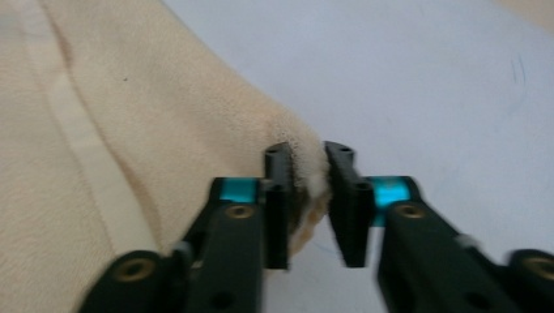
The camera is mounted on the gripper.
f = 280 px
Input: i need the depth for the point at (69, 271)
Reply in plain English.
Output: About 0.119 m.
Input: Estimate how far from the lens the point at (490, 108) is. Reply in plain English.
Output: The depth is 0.166 m.
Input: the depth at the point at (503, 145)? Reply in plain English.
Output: About 0.157 m from the camera.
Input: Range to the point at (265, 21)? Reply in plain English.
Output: Roughly 0.195 m.
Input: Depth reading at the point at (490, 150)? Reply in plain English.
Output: The point at (490, 150) sits about 0.157 m away.
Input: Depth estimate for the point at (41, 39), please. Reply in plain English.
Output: The point at (41, 39) sits about 0.187 m away.
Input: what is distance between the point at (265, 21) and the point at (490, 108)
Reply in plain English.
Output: That's roughly 0.151 m.
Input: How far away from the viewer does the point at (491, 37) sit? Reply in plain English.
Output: Close to 0.185 m.
